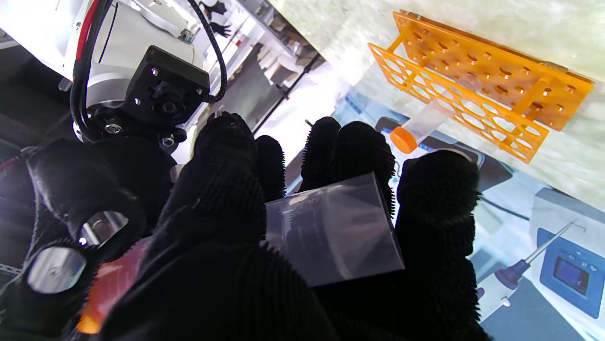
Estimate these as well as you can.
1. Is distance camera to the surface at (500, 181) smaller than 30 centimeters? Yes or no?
no
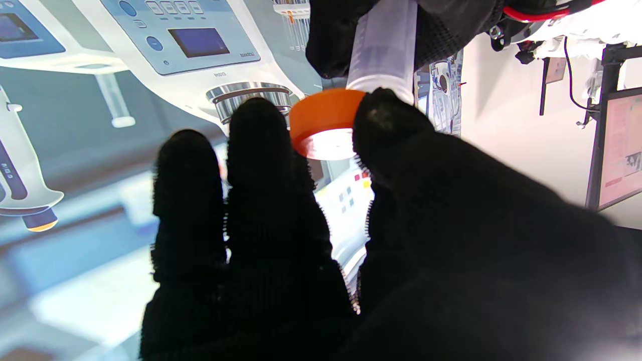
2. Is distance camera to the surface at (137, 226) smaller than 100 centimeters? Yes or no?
yes
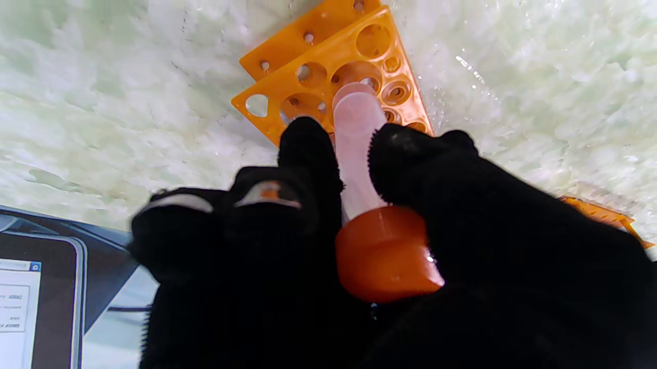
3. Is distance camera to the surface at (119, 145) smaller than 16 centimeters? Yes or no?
no
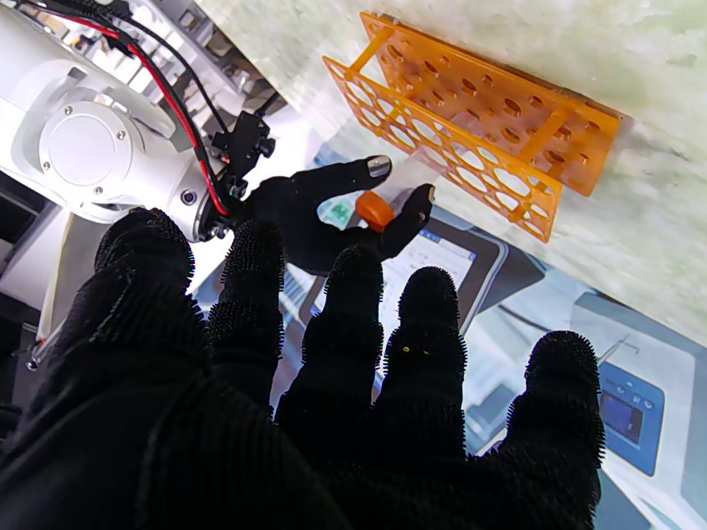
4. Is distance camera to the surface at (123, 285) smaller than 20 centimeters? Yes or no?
yes
